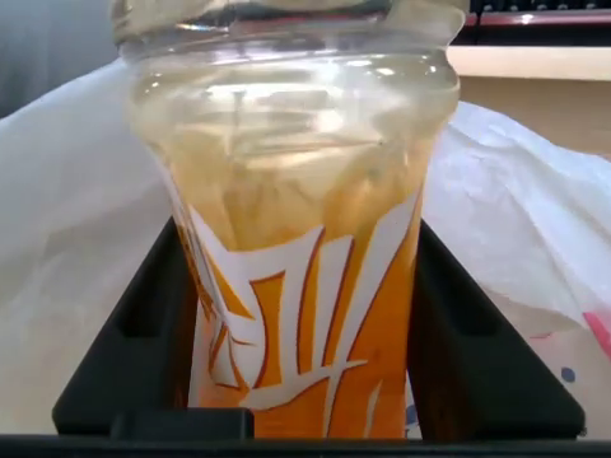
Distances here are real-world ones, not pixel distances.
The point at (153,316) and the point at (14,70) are 0.347 metres apart.
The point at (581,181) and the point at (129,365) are 0.197 metres apart.
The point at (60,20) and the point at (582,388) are 0.416 metres apart.
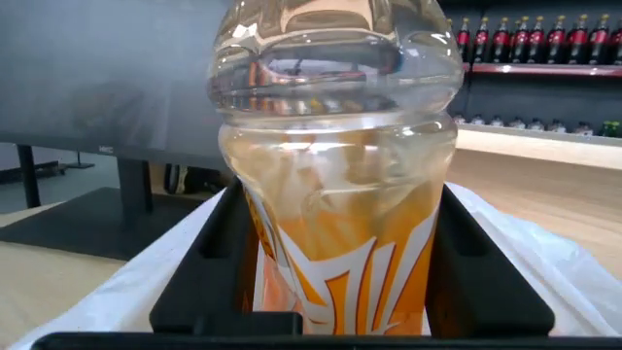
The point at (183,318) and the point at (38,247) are 0.443 metres apart.
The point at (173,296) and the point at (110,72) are 0.423 metres apart.
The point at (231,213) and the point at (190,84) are 0.331 metres apart.
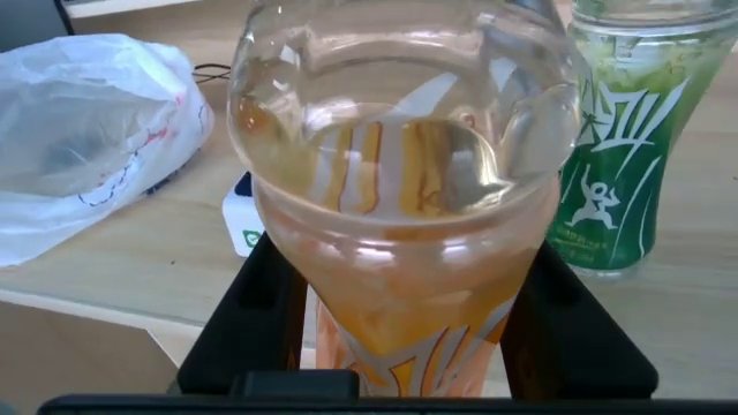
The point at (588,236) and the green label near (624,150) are 0.060 metres apart.
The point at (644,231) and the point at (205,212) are 0.368 metres apart.
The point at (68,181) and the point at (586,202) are 0.586 metres apart.
